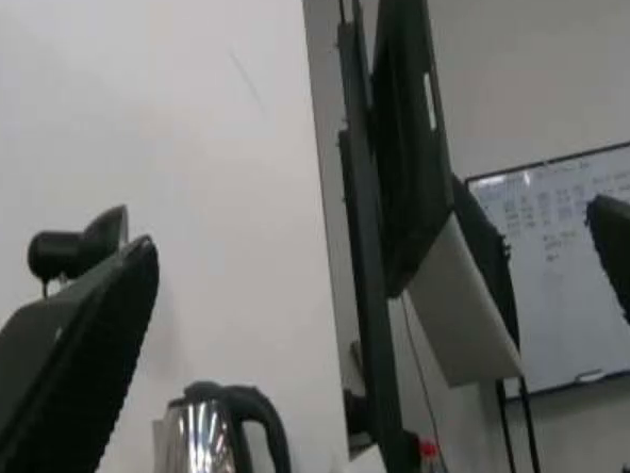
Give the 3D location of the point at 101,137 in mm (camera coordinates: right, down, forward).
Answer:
(-434, -151, 1055)

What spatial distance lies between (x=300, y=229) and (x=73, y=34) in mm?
583

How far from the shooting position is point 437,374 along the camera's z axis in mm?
2880

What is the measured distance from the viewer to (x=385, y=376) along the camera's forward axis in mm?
1094

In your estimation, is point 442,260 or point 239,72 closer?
point 239,72

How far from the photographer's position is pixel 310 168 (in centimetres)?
101.4

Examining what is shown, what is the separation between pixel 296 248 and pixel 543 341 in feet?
7.41

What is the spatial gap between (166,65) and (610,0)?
302.9 centimetres

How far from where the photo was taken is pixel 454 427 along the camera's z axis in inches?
112.29

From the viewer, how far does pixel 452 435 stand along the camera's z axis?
2849 millimetres

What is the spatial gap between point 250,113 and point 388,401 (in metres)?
0.52

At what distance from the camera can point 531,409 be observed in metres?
2.84

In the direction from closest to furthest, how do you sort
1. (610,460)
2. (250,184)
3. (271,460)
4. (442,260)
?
(271,460)
(250,184)
(442,260)
(610,460)

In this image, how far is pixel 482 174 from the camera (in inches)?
117.51

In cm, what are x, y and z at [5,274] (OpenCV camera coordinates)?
(-61.2, 5.5, 103.9)

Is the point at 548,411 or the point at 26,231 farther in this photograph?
the point at 548,411

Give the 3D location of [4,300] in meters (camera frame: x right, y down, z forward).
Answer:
(-0.608, 0.094, 1.032)

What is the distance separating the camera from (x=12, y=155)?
106.6cm

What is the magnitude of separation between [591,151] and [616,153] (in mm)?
138

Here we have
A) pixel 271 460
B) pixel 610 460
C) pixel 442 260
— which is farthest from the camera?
pixel 610 460

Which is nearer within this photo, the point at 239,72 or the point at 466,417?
the point at 239,72

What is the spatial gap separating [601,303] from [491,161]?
0.83 metres

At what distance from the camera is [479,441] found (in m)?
2.83
